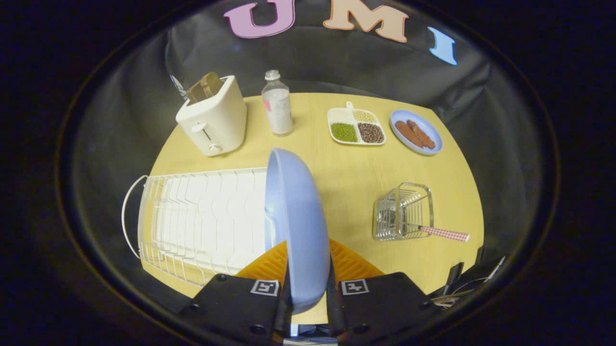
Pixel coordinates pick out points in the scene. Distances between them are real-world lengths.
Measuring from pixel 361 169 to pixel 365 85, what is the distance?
498 millimetres

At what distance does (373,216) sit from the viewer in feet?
0.97

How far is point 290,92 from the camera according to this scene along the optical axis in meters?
0.61

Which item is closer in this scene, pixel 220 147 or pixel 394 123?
pixel 220 147

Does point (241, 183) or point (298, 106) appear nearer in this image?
point (241, 183)

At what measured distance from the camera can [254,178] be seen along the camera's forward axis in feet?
1.09

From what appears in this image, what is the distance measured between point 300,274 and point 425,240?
0.34 m

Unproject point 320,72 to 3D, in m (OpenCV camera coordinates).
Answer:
(0.039, -0.502, 0.507)

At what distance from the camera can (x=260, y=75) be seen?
0.51 metres

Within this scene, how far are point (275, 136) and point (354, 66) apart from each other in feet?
1.55

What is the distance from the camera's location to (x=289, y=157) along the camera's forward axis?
4.49 inches

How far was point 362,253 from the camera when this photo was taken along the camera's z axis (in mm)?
259

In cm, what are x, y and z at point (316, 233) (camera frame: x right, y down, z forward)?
(0.3, 3.5, 8.3)

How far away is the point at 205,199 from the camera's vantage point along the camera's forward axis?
0.31m

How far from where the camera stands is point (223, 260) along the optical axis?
0.24m

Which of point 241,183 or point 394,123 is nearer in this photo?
point 241,183

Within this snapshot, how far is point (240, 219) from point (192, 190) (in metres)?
0.17

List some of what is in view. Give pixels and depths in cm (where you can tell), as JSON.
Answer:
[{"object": "spoon", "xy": [445, 233]}, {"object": "white wire dish rack", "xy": [202, 226]}, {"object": "light blue plate", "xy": [294, 216], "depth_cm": 8.3}, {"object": "small wire basket", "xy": [403, 211]}, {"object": "yellow table", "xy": [356, 178], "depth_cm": 33.9}, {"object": "bottle", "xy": [277, 103], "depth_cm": 29.3}]
